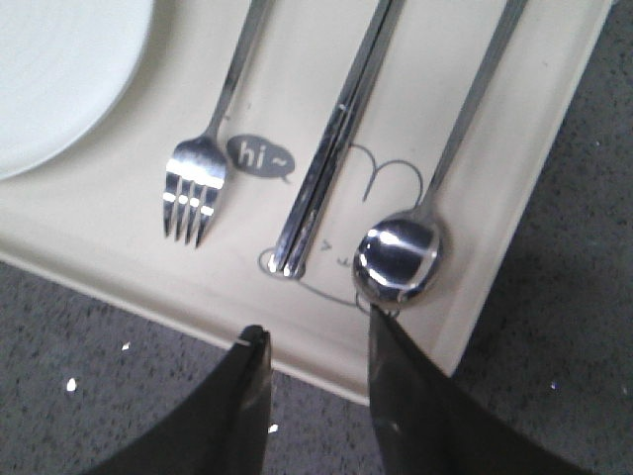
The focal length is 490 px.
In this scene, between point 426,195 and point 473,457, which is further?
point 426,195

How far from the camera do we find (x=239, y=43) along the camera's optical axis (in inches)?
8.52

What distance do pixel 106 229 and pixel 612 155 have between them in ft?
0.745

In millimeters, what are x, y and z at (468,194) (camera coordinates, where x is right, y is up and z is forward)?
(68, 14, 215)

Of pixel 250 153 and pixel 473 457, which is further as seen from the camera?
pixel 250 153

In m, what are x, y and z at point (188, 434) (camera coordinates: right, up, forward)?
(-0.018, -0.030, 0.071)

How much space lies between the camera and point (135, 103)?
22.0 centimetres

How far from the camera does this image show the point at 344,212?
218 millimetres

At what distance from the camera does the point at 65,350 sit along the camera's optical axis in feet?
0.747

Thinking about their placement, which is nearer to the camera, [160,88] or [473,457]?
[473,457]

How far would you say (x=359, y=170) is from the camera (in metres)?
0.217

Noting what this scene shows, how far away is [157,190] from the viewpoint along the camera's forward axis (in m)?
0.221

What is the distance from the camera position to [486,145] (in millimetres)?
214

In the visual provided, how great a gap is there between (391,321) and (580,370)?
0.489 feet

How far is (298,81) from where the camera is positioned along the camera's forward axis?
21.7cm

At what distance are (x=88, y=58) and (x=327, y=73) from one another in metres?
0.105

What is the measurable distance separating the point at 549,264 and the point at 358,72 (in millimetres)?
119

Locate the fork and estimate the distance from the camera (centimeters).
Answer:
(193, 189), 20.7 centimeters
